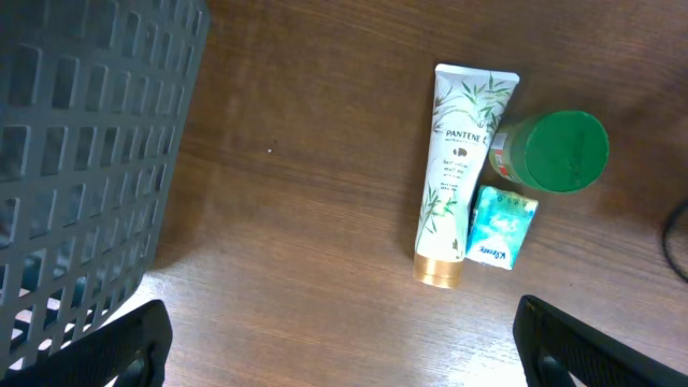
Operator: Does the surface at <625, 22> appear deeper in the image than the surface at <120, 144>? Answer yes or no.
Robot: Yes.
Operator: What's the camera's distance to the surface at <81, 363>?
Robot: Approximately 6.4 centimetres.
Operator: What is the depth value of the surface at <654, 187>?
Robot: Approximately 35.5 centimetres.
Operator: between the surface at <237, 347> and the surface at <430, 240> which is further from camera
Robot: The surface at <237, 347>.
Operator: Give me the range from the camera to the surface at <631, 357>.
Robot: Approximately 6.5 centimetres.
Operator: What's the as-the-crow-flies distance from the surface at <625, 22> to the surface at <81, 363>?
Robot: Approximately 46.0 centimetres.
